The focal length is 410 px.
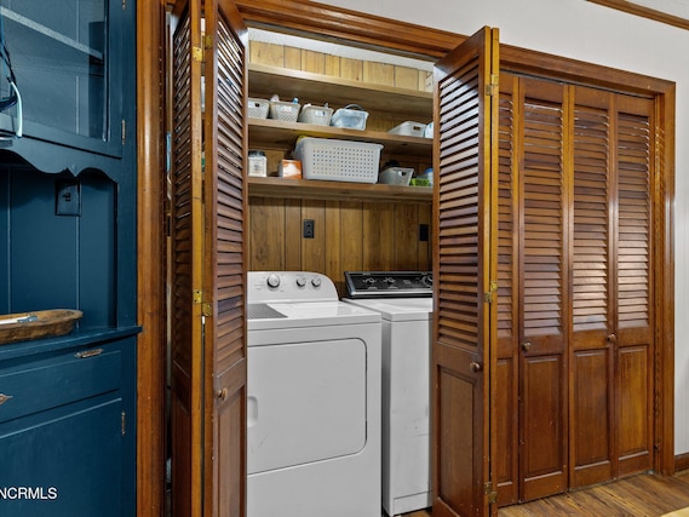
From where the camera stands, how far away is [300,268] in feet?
7.98

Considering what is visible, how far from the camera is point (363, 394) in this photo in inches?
68.3

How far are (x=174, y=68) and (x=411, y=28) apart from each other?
3.20 feet

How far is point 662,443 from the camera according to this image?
2278 mm

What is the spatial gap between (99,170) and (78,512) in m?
1.03

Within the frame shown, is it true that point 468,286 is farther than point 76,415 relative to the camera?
Yes

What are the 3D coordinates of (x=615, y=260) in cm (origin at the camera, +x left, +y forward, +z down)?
(-138, 214, 1)

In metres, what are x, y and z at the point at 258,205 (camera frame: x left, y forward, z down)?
(0.49, 2.35, -0.30)

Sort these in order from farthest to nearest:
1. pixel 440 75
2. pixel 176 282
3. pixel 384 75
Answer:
pixel 384 75, pixel 440 75, pixel 176 282

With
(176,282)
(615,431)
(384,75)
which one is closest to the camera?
(176,282)

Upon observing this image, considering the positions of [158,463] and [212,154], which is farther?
[158,463]

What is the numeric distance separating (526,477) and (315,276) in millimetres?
1414

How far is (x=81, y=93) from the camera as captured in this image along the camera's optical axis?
1.28 metres

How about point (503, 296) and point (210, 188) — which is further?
point (503, 296)

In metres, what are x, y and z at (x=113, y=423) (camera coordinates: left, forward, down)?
(0.74, 1.30, 0.52)

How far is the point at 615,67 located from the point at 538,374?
1.63 meters

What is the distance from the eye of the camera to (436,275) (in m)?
1.81

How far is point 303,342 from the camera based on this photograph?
162 centimetres

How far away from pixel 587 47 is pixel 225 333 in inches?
87.6

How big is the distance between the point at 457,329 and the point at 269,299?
38.2 inches

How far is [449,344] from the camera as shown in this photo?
1.73 m

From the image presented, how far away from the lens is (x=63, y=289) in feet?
4.33

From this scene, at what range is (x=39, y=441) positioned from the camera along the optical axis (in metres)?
1.13
